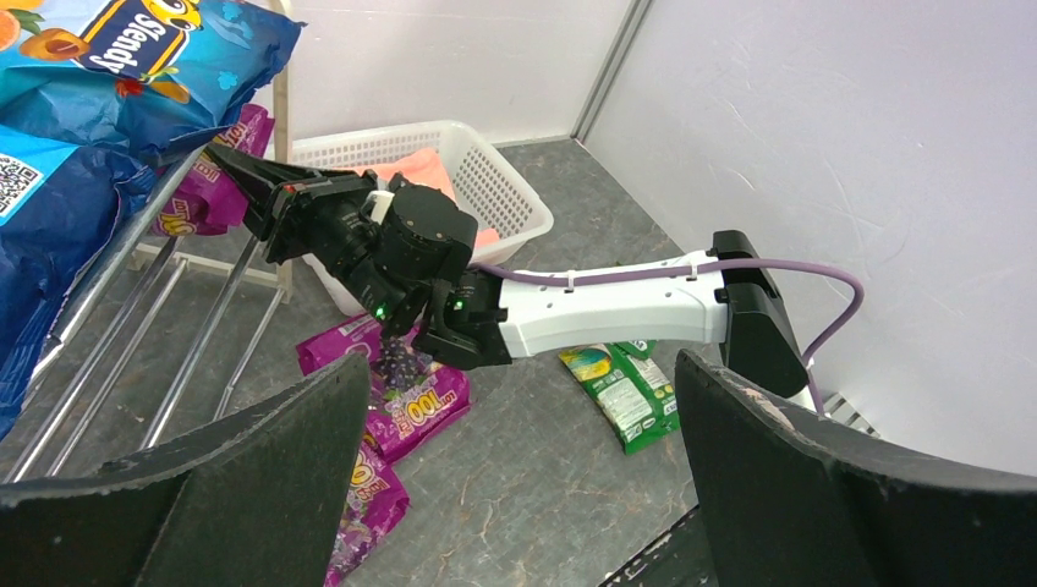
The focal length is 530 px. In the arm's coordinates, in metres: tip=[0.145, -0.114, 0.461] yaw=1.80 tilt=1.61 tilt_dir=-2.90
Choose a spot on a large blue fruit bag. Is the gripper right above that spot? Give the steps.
Large blue fruit bag: pixel (131, 73)
Where the gripper would land: below the image
Gap right in the image ≈ -0.194 m
Gap up in the image ≈ 0.185 m
Image right, in the arm's axes = (cos(yaw), sin(yaw)) = (cos(1.80), sin(1.80)) = (-0.227, 0.974)
Image up, in the arm's axes = (-sin(yaw), cos(yaw)) = (-0.974, -0.227)
Move = gap right · image right + gap up · image up = -0.194 · (-0.227, 0.974) + 0.185 · (-0.974, -0.227) = (-0.136, -0.231) m
Goal = tip + move = (0.145, -0.114) + (-0.136, -0.231) = (0.009, -0.345) m
Length of the move = √((-0.136)² + (-0.231)²) = 0.268 m
Lined up (within 0.02 m)? 0.268 ≥ 0.02, so no
